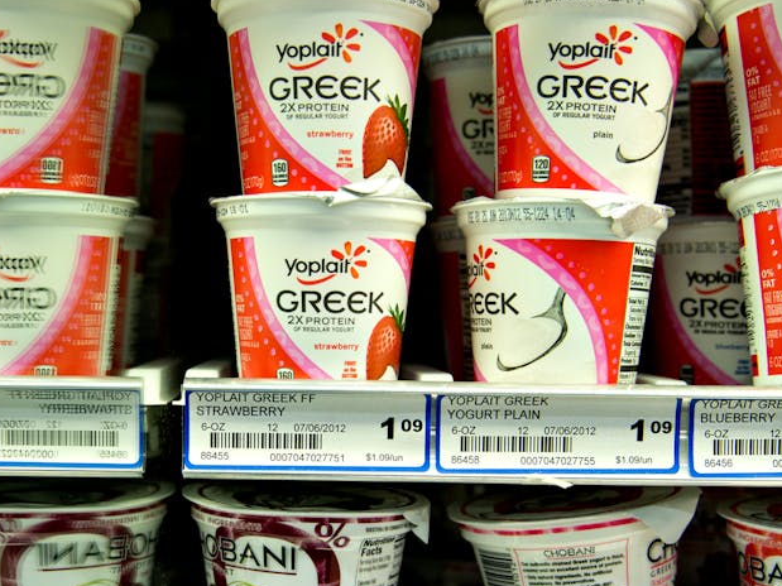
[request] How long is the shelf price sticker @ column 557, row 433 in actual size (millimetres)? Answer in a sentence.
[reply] Judging from the image, the shelf price sticker @ column 557, row 433 is about 85 millimetres long.
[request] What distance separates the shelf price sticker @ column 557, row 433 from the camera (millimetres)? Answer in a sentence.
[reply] In camera coordinates, the shelf price sticker @ column 557, row 433 has a depth of 438 millimetres.
